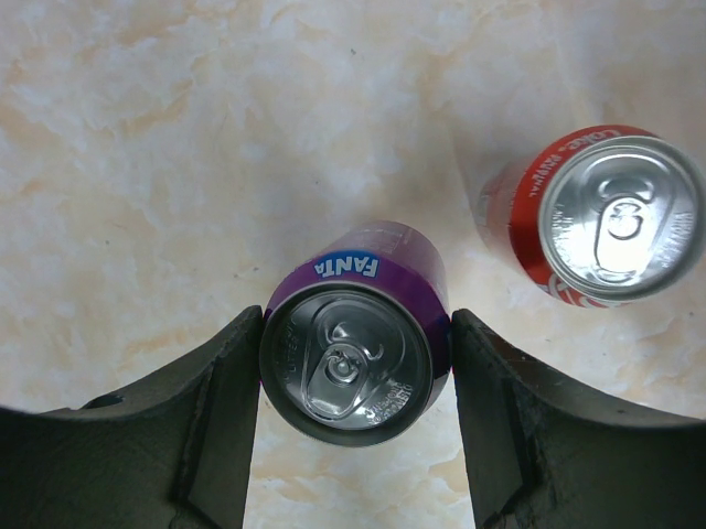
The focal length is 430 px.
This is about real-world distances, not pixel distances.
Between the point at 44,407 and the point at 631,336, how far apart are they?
401 mm

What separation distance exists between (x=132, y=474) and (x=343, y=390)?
0.265ft

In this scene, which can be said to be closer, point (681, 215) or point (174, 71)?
point (681, 215)

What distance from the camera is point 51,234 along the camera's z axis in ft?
0.960

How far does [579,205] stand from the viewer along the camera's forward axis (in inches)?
5.45

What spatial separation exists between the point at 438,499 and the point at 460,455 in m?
0.035

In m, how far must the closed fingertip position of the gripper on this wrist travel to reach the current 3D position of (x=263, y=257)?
0.141

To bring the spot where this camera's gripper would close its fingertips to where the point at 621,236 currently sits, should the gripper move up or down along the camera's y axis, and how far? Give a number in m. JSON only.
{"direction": "up", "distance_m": 0.028}

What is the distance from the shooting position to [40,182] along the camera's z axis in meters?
0.288

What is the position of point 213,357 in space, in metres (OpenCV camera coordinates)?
(-0.034, 0.021, 0.100)

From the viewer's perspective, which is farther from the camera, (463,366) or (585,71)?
(585,71)

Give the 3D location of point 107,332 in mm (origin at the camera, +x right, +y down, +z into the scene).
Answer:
(-175, 47, 297)

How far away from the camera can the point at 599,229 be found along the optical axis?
13.8 centimetres

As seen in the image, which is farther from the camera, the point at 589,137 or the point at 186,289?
the point at 186,289

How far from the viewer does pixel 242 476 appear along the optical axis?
0.114 metres

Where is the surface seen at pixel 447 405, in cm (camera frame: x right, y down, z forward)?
(5.6, 8.8, 27.1)

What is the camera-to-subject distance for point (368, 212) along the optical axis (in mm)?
261

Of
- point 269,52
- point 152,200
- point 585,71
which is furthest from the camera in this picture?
point 152,200

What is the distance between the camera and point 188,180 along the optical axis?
27.4 centimetres

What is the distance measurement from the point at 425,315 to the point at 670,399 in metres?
0.214

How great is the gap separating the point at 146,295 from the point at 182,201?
7.0cm

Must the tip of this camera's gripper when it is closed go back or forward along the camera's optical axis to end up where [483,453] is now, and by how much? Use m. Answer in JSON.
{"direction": "back", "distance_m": 0.044}

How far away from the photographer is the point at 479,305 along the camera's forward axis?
0.260m

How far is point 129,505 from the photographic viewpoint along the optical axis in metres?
0.063

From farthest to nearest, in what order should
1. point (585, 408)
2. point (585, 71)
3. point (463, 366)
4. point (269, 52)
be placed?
point (269, 52) > point (585, 71) > point (463, 366) > point (585, 408)

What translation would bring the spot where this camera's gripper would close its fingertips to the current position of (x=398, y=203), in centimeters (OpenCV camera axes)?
(2.3, -5.6, 10.9)

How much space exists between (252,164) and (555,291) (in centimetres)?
19.2
